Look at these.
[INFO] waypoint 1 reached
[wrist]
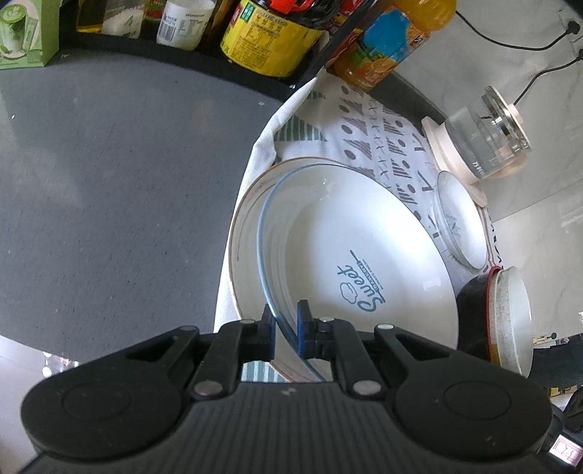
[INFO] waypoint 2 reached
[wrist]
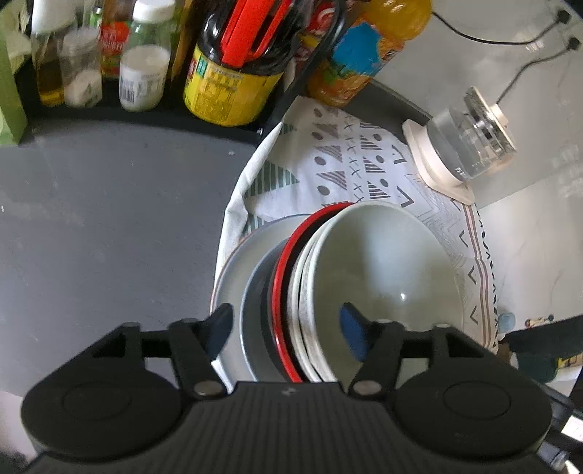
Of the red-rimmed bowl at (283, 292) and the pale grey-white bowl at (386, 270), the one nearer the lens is the red-rimmed bowl.
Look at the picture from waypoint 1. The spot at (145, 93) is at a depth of 21.5cm.
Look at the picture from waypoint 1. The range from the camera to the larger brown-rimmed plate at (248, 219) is 17.7cm.
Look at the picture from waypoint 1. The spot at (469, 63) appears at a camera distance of 36.9cm.
